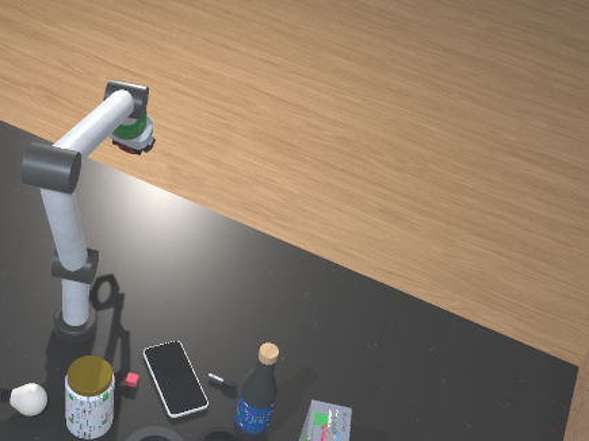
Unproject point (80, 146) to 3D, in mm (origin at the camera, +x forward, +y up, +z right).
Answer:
(1238, 108, -314)

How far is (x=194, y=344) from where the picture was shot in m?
1.614

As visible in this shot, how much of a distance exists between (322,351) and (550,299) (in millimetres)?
1347

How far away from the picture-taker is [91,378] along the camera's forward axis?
135.7cm

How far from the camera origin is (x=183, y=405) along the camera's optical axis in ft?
4.932

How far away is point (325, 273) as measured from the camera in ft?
5.926

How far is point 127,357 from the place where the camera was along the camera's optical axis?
156.4cm

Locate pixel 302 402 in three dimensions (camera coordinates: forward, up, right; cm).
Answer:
(156.2, -33.2, 1.4)

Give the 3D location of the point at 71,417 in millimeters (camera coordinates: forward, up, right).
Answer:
(1397, -326, -369)

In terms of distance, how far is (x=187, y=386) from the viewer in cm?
153.3

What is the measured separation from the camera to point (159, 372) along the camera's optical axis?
1543 millimetres

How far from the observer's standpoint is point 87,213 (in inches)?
71.44

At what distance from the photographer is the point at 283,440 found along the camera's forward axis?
4.916 ft
